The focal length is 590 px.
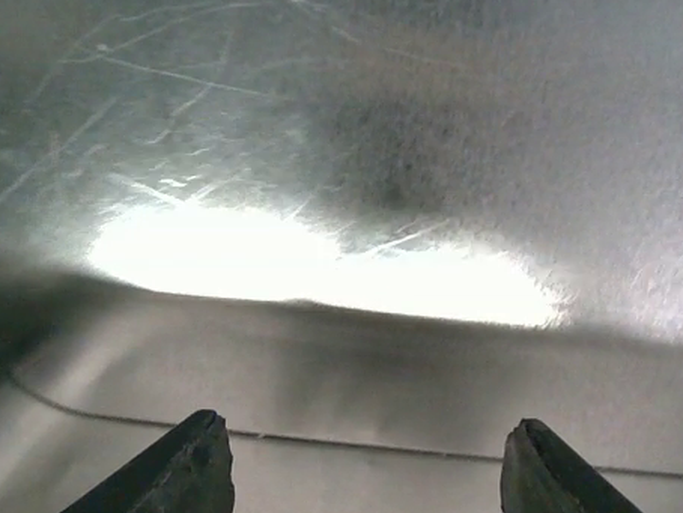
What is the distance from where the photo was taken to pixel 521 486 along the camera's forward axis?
0.08 meters

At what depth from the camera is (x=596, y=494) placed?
0.07 meters

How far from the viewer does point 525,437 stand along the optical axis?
8.2 cm

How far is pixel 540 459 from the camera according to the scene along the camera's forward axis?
0.243 feet
